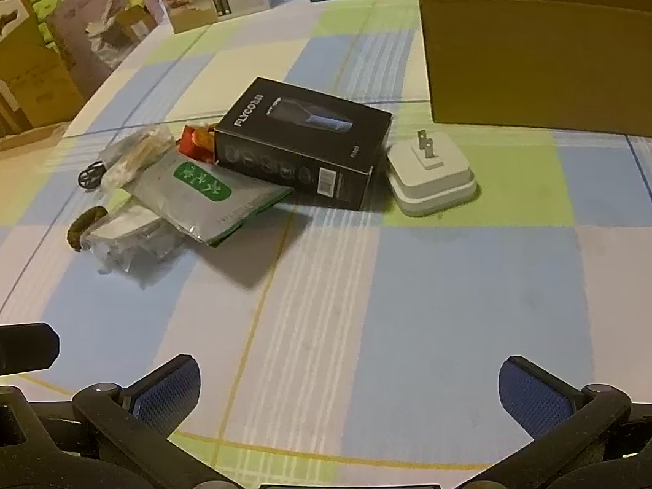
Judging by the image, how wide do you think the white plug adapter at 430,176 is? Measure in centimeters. around 6.1 cm
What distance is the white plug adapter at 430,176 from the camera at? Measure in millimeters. around 333 mm
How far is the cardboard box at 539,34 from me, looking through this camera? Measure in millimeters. around 316 mm
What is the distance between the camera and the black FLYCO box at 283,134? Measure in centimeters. around 34.0 cm
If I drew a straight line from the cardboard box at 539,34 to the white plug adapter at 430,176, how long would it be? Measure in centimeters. around 15.0 cm
